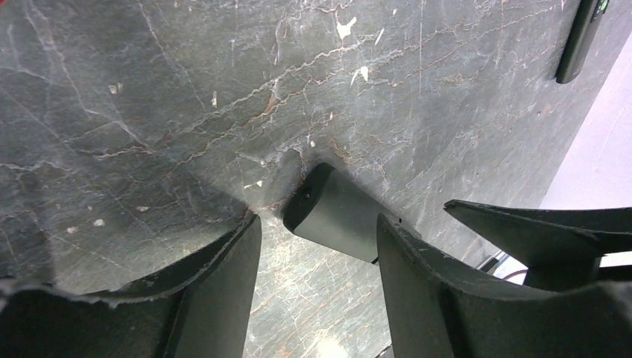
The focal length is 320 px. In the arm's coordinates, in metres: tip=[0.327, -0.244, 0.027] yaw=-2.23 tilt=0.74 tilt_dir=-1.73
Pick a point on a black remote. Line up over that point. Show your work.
Black remote: at (583, 41)
Going straight down, the gripper lands at: (307, 212)
Offset right in the picture ≈ 0.339 m
Offset up in the picture ≈ 0.045 m
Picture right, in the arm's axes = (cos(yaw), sin(yaw)) = (cos(-2.23), sin(-2.23)) = (-0.612, -0.790)
Picture up, in the arm's axes = (-sin(yaw), cos(yaw)) = (0.790, -0.612)
Move = offset right * picture right + offset up * picture up = 0.339 * (-0.612, -0.790) + 0.045 * (0.790, -0.612) = (-0.172, -0.295) m
Target = tip + move = (0.327, -0.244) + (-0.172, -0.295) = (0.155, -0.539) m
Distance to move = sqrt((-0.172)^2 + (-0.295)^2) = 0.341 m
Lined up already (within 0.02 m)? 0.341 >= 0.02, so no
